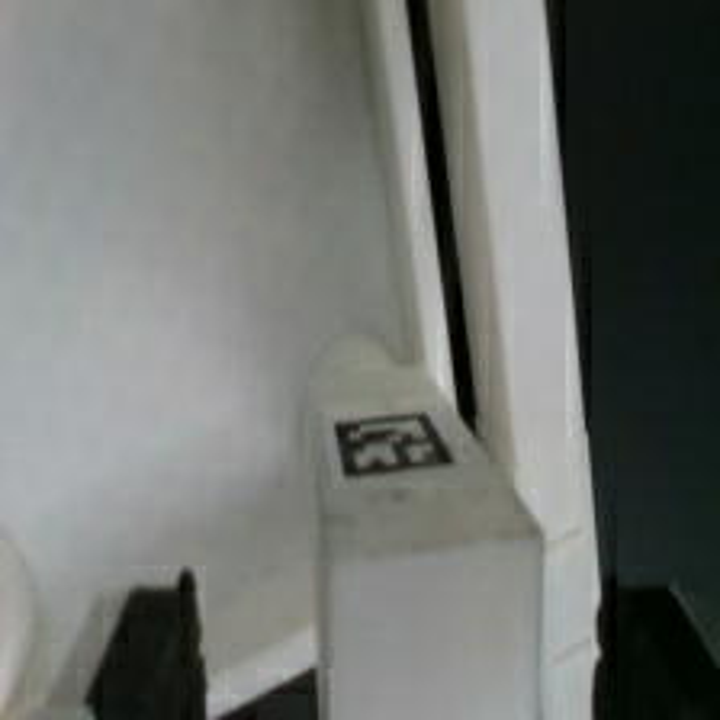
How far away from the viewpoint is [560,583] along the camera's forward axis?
14.0 cm

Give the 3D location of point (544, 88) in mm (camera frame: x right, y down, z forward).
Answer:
(44, -37, 125)

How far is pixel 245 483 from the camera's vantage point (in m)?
0.15

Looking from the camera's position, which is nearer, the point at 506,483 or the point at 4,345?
the point at 506,483

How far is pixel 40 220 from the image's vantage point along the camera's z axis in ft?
0.45

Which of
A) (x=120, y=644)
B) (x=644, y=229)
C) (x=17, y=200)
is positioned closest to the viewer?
(x=120, y=644)

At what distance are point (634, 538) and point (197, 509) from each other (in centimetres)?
14.7

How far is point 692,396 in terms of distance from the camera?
175 mm

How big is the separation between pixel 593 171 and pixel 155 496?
0.15 metres

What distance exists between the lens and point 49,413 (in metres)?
0.14

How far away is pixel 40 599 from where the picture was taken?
0.15 metres

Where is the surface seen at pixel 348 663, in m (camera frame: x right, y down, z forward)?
(-0.002, 0.024, 0.069)

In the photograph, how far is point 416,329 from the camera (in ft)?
0.47

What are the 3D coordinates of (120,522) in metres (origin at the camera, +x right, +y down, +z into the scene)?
(-0.072, 0.028, 0.150)

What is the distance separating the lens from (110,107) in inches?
5.41

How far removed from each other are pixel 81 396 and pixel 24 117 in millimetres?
44

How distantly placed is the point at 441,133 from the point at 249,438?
76mm

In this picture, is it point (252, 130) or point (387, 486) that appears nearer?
point (387, 486)

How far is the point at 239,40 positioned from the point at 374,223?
0.05m

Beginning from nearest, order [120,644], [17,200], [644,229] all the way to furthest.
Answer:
[120,644] < [17,200] < [644,229]

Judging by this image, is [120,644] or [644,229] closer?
[120,644]

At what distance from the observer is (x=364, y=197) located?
0.495 ft
